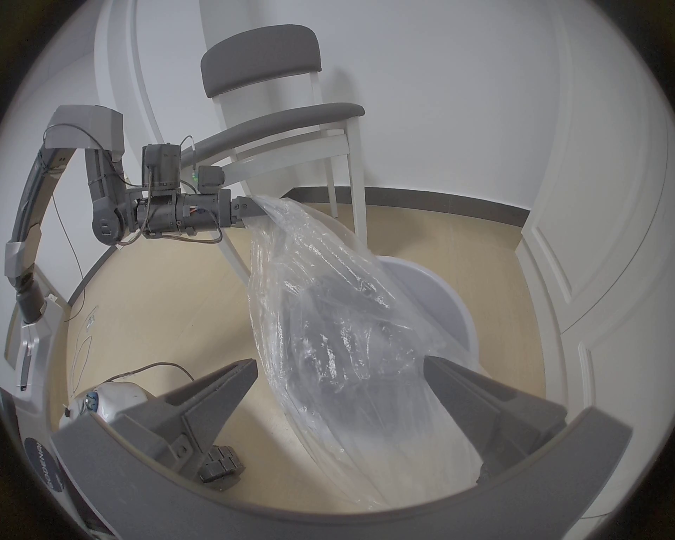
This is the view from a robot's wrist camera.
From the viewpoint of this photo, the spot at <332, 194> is 0.740 meters away.
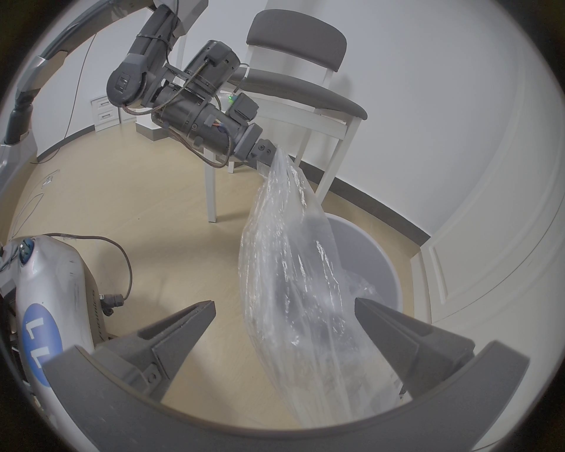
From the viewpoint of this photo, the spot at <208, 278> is 0.367 meters away.
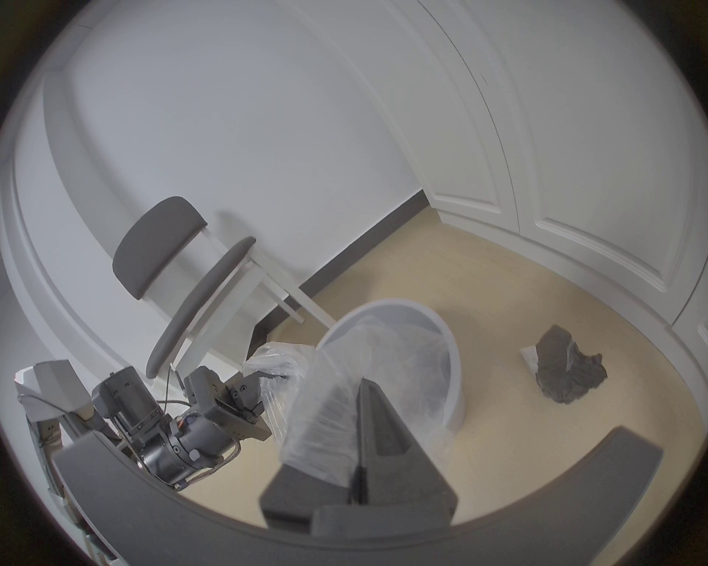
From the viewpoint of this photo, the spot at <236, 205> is 0.702 meters away.
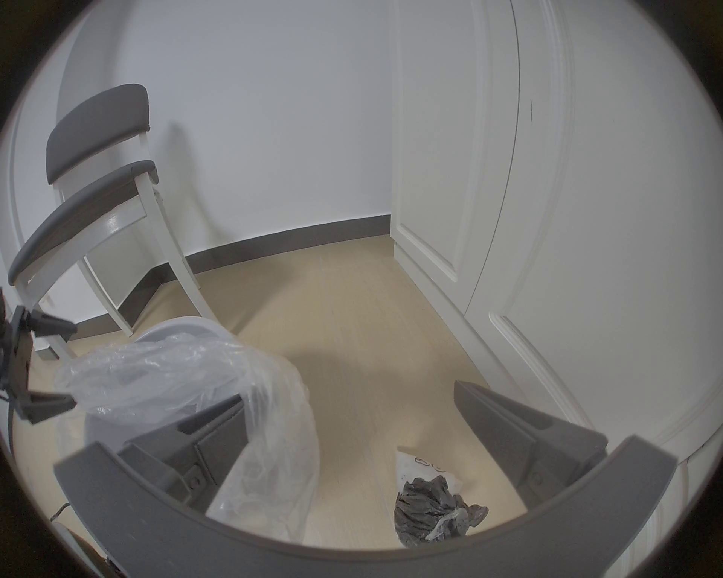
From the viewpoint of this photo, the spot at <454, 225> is 0.329 meters away.
